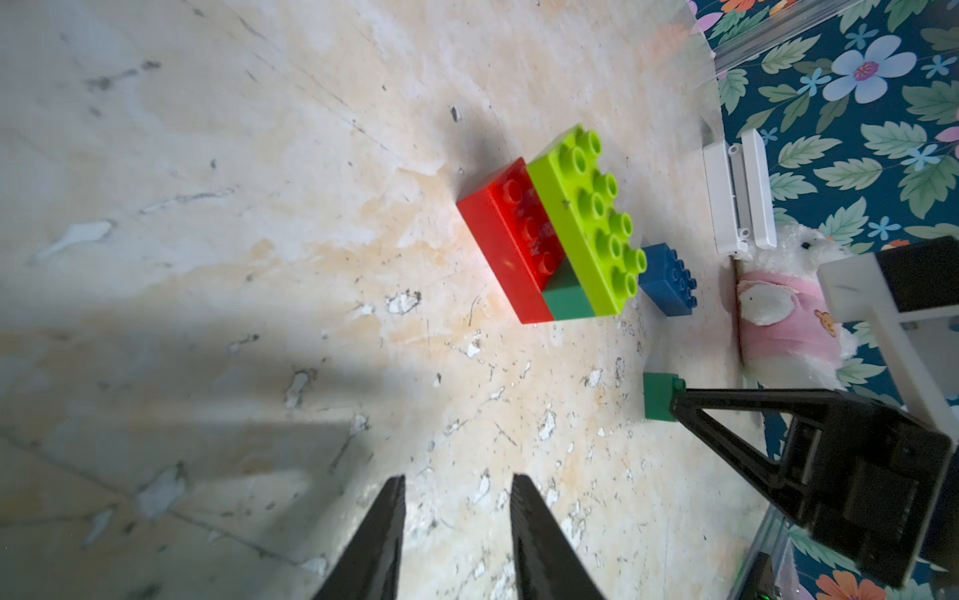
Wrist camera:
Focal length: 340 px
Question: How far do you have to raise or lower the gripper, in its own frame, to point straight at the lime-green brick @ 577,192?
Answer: Up: 0.067m.

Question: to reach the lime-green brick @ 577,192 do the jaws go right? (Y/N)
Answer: Y.

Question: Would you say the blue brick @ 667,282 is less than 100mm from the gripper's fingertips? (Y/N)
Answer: N.

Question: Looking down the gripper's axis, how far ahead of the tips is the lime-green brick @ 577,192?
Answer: 0.059m.

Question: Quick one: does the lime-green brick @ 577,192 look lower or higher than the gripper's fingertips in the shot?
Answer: Higher.

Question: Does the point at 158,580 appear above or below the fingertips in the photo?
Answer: Below.

